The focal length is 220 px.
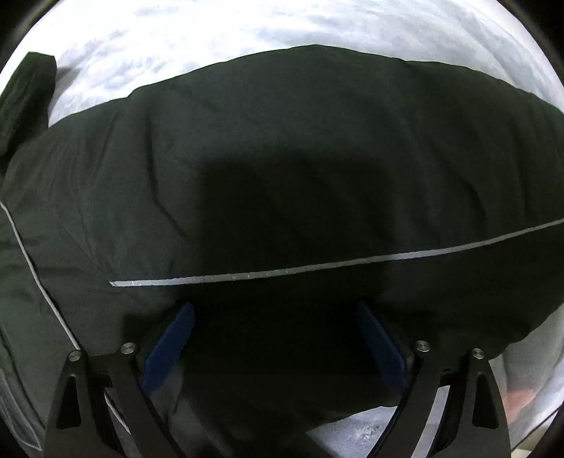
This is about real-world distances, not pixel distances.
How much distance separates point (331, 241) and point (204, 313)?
84 mm

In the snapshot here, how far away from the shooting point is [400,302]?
11.3 centimetres

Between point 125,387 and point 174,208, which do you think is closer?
point 125,387

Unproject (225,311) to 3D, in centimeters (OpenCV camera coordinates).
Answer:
(-3.0, 4.2, 11.9)

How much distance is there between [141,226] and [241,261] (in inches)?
2.62

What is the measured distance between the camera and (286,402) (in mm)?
97

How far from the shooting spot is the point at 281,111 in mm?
106

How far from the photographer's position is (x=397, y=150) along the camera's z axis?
0.104 m

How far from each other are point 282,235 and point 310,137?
5.5cm

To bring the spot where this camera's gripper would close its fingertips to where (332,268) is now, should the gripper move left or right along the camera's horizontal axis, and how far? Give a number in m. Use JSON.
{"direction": "right", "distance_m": 0.030}

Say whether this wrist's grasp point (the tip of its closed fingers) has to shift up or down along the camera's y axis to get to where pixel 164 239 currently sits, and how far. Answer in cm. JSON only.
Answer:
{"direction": "up", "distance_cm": 3.5}

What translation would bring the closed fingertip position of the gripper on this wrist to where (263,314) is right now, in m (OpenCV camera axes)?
(-0.007, 0.007, -0.013)

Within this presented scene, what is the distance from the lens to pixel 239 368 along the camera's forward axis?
10.6cm

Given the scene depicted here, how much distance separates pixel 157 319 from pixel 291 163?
124 millimetres

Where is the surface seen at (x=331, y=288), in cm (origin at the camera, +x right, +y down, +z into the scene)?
(3.0, 2.7, 11.5)

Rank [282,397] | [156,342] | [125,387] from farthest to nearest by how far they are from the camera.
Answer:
1. [282,397]
2. [156,342]
3. [125,387]

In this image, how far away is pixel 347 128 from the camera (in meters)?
0.104

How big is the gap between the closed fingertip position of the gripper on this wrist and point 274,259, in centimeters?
3.0

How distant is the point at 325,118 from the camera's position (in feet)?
0.344

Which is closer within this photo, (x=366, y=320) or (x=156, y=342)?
(x=156, y=342)

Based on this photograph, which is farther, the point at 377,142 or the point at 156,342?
the point at 377,142

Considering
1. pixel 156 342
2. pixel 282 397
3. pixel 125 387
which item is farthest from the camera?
pixel 282 397

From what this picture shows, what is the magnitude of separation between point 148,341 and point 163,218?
2.70 inches

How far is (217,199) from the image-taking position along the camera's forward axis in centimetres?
11.1

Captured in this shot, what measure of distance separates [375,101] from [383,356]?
0.455 ft

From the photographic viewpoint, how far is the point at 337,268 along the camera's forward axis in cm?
11.3

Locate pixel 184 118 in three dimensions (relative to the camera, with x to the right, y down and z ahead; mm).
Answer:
(-56, -74, 109)
